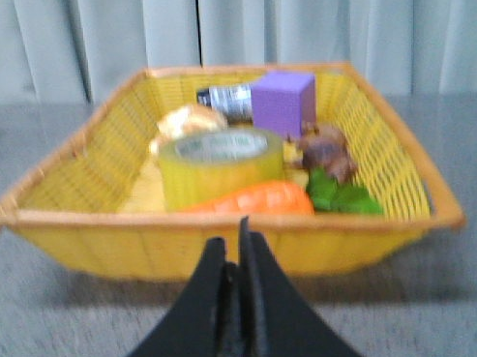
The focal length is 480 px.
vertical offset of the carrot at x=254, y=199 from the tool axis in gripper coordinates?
down by 91 millimeters

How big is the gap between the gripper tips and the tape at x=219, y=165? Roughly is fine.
253 millimeters

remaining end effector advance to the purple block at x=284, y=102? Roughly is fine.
420 millimeters

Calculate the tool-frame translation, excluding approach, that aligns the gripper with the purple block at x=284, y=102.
right by 59 millimeters; down by 75 millimeters

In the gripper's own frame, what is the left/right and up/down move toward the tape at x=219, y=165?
left by 11 millimeters; down by 76 millimeters

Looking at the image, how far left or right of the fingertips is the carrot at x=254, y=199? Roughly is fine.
right by 16 millimeters

